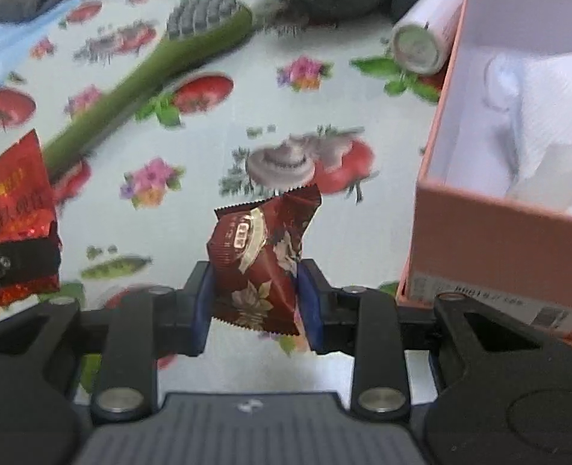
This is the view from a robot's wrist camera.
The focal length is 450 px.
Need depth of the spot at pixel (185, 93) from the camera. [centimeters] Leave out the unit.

44.1

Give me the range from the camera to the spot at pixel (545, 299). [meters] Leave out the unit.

0.181

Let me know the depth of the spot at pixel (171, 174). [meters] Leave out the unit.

0.371

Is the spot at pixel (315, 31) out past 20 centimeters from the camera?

Yes.

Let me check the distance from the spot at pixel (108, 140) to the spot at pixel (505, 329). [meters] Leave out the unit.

0.414

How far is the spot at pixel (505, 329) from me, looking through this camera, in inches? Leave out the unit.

3.1

